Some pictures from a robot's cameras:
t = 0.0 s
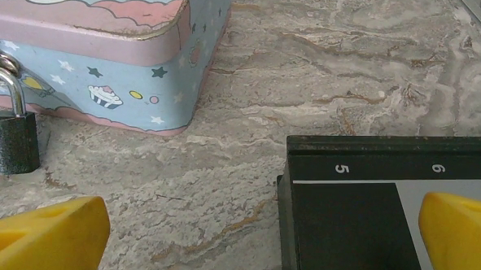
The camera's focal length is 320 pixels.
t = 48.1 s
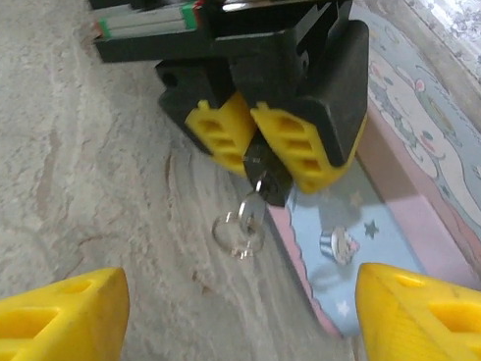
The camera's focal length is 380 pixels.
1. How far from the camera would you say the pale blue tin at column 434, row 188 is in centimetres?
15.5 cm.
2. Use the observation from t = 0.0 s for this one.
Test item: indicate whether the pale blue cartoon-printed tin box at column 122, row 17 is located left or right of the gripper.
Left.
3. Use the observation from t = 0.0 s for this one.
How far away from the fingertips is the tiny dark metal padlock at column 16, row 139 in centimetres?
12.6 cm.
